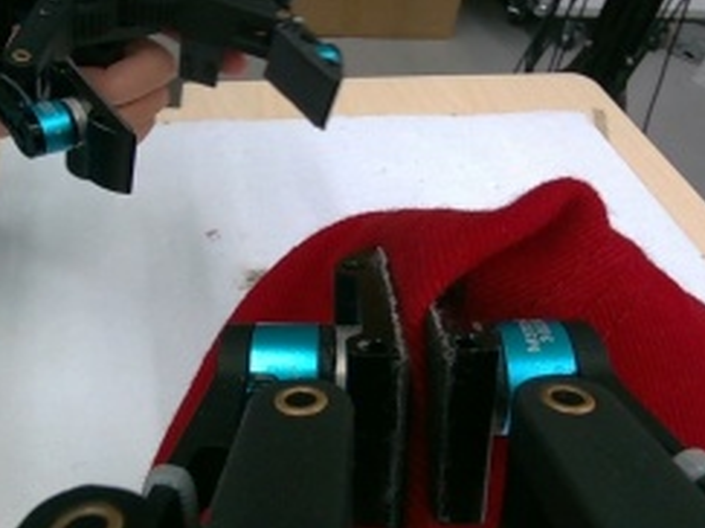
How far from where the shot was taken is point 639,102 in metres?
2.05

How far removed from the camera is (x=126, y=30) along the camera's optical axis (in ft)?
0.79

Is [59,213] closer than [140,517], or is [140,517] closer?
[140,517]

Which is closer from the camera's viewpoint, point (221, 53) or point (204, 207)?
point (221, 53)

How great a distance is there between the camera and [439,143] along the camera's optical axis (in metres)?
0.54

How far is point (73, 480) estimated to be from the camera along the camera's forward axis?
0.30m

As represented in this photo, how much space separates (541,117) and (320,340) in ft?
1.83

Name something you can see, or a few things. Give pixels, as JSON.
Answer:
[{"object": "cap", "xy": [642, 320]}]

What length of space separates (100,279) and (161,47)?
0.18 meters

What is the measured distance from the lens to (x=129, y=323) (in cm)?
36.9

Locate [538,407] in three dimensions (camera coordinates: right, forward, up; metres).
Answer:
(0.020, 0.069, -0.016)

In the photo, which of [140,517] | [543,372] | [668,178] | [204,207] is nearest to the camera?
[140,517]

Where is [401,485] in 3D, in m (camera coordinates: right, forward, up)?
(0.007, 0.086, -0.030)

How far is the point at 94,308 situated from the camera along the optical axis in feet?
1.22

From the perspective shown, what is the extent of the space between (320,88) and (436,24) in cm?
198.0

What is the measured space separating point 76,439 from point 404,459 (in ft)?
0.92

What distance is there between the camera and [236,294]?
1.297 feet

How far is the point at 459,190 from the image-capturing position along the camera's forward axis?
0.50 m
